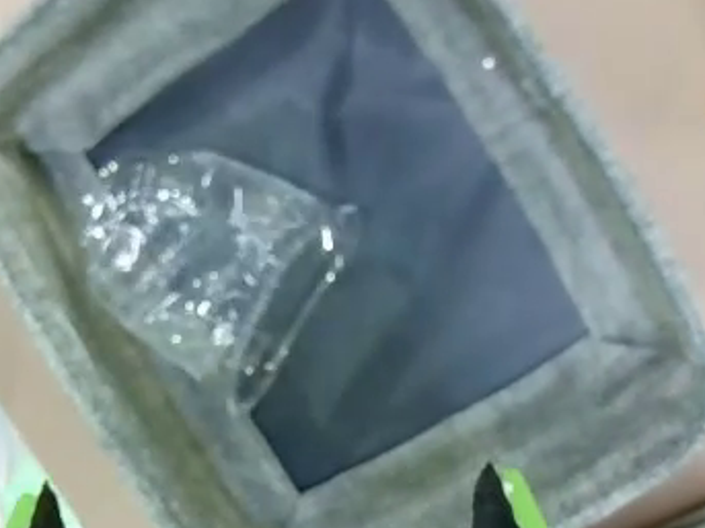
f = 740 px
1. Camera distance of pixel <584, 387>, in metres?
0.333 metres, roughly.
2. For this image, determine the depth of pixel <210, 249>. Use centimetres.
About 35.3 centimetres from the camera.
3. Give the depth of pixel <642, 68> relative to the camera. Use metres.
About 0.327 metres from the camera.
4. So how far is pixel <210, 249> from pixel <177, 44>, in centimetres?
10.0 centimetres
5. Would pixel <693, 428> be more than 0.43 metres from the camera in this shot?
No
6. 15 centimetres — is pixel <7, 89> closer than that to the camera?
No
